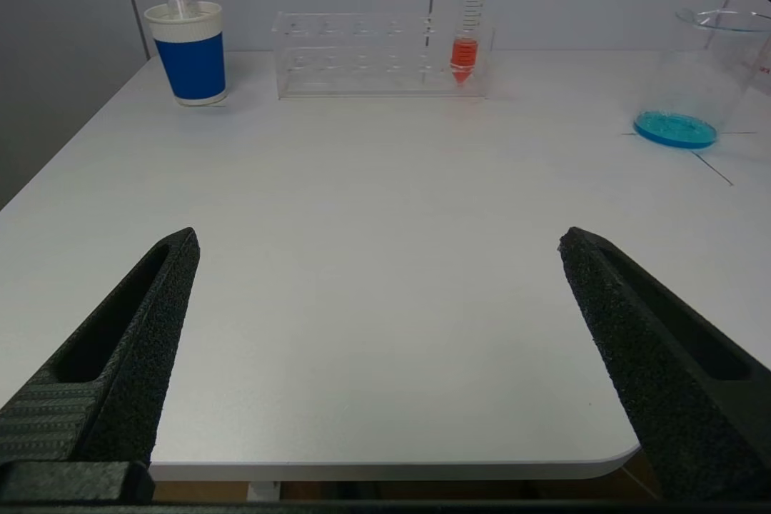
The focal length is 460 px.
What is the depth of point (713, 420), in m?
0.068
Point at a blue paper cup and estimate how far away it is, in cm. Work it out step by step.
Location: (190, 50)
Edges: (159, 54), (223, 50)
Apparent span = √((223 - 159)² + (54 - 50)²) = 64 px
Real span ≈ 6.7 cm
Depth = focal length × real span / apparent span = 460 × 6.7 / 64 = 48.2 cm
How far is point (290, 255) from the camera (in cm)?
32.2
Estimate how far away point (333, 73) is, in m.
0.535
